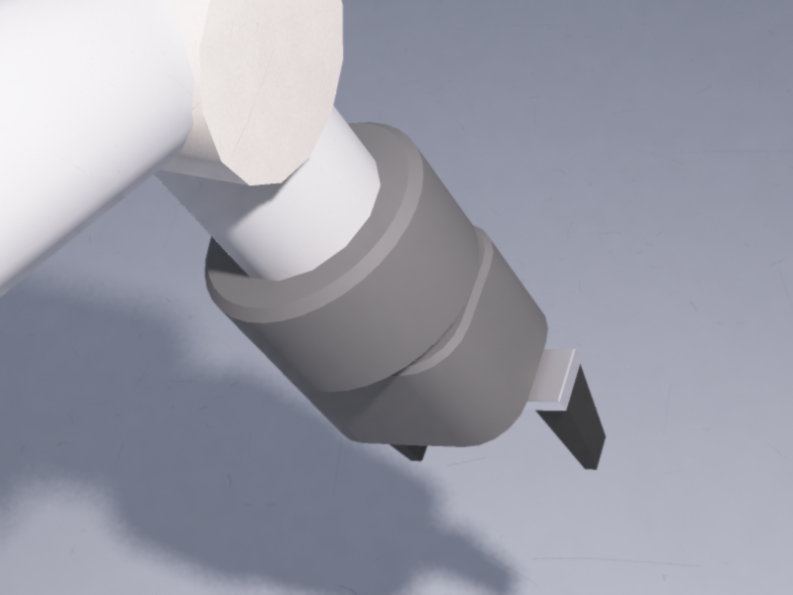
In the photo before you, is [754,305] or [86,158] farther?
[754,305]

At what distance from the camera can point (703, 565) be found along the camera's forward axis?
73.5cm

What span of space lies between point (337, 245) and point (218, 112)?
0.070 m

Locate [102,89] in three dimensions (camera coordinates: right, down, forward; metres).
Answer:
(-0.058, -0.041, 0.260)

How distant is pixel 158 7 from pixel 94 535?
56.6 centimetres

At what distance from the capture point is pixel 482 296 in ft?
1.284

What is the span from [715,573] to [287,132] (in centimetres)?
48.5

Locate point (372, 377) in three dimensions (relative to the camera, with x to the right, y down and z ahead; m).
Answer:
(-0.007, 0.023, 0.381)

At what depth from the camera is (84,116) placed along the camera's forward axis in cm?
25.2

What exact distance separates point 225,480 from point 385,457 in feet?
0.334

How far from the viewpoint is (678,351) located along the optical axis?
2.956 ft

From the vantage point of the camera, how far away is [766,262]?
0.982 m

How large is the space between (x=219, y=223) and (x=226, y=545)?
0.463m

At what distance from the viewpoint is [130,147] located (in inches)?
10.65

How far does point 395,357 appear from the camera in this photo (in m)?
0.377

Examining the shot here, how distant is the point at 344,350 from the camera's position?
372 mm

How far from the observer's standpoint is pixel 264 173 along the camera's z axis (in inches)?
12.89

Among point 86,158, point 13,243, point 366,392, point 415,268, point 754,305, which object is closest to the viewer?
point 13,243

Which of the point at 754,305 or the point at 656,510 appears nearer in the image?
the point at 656,510

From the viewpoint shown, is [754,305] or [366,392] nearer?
[366,392]

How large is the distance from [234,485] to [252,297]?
0.476 metres

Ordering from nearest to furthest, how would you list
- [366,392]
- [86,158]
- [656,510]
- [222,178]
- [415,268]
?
[86,158], [222,178], [415,268], [366,392], [656,510]

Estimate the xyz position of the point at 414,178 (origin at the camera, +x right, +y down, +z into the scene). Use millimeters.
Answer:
(5, -34, 370)
